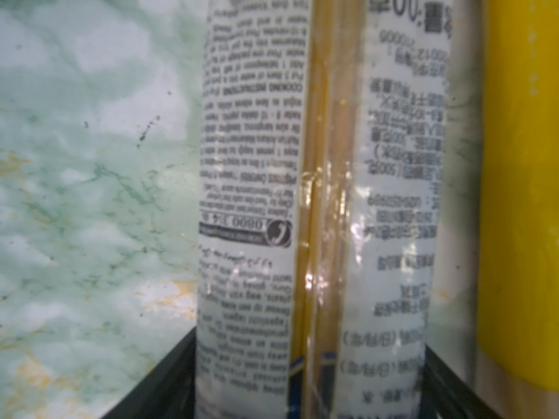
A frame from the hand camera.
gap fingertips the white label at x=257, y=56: 9 centimeters
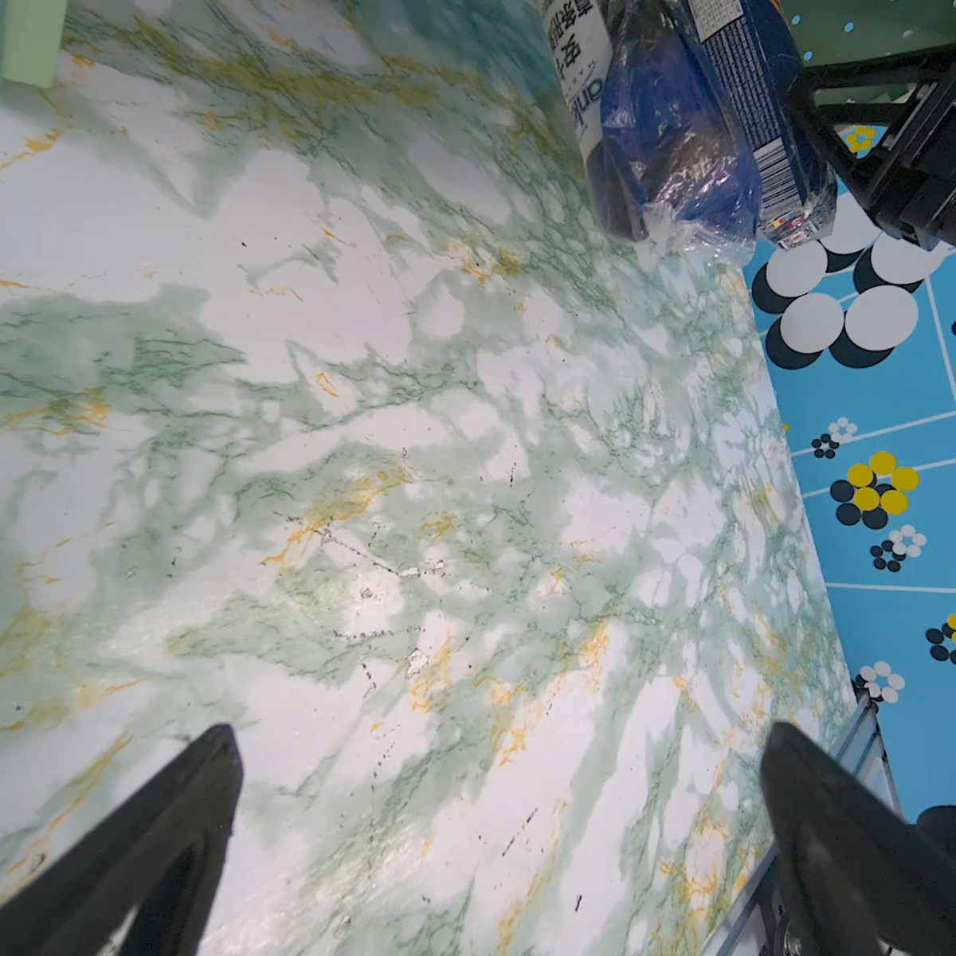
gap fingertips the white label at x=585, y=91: 18 centimeters
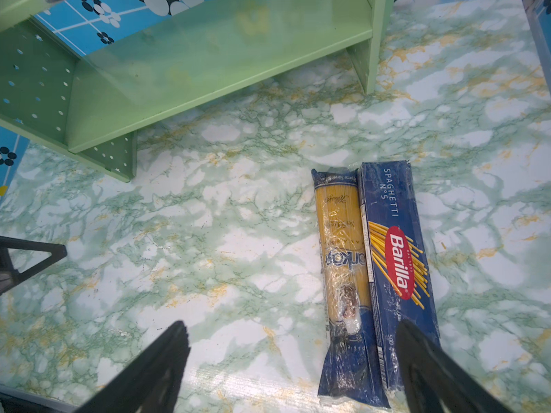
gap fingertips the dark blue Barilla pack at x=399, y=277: 24 centimeters
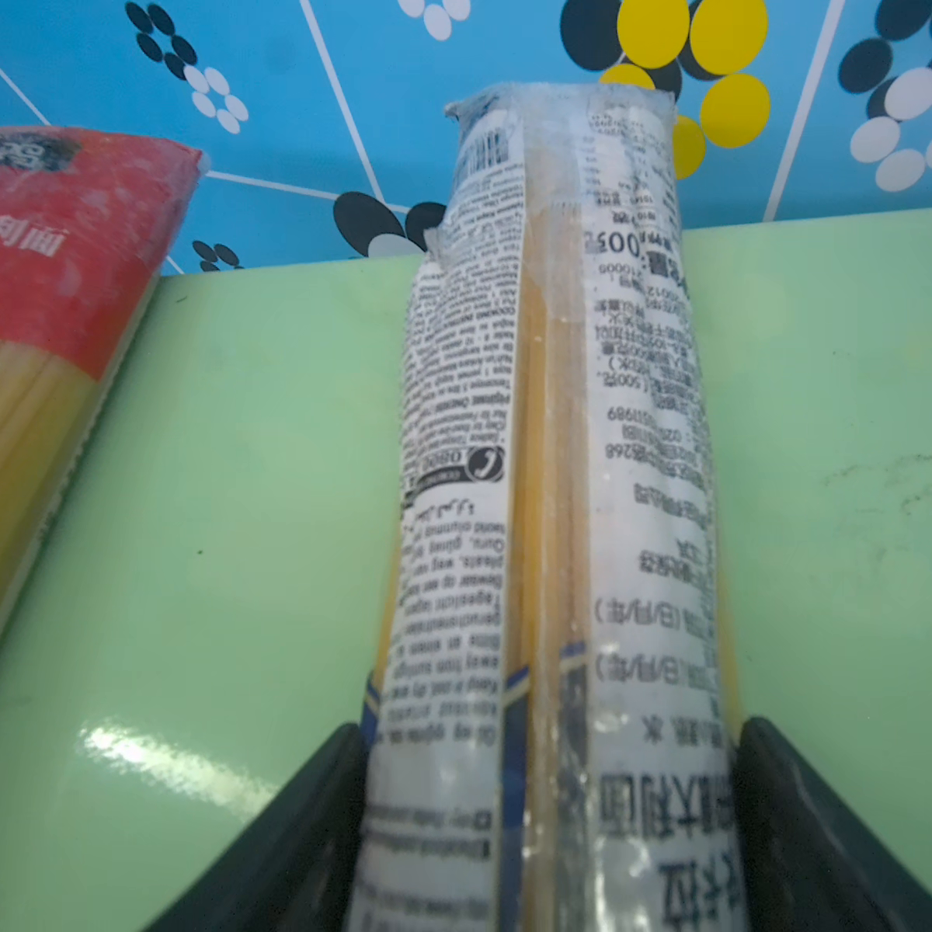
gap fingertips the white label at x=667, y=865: 3 centimeters
